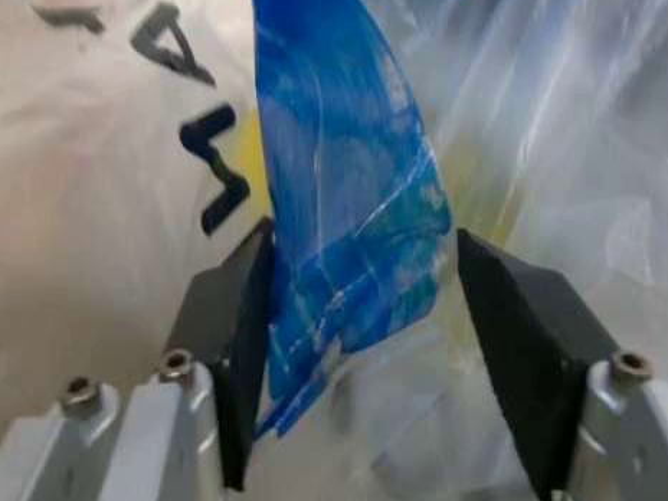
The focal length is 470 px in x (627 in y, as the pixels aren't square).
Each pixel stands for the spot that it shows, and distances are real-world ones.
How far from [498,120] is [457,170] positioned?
21 mm

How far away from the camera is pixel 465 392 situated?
19.6 centimetres

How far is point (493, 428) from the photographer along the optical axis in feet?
0.62

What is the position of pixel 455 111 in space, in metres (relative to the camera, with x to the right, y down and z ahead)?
(0.048, -0.041, 0.189)

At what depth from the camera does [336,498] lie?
24.2cm

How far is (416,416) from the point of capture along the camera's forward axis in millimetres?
210

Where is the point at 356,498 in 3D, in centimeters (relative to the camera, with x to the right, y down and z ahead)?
(1.1, 9.4, 23.5)

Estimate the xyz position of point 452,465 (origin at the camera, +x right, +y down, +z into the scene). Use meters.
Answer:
(0.051, 0.070, 0.202)

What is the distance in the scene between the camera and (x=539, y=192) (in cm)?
17.7

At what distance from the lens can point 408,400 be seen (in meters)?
0.21

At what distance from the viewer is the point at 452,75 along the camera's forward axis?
187 mm

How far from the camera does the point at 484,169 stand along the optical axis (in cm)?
18.6

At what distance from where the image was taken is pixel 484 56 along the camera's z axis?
0.602 feet
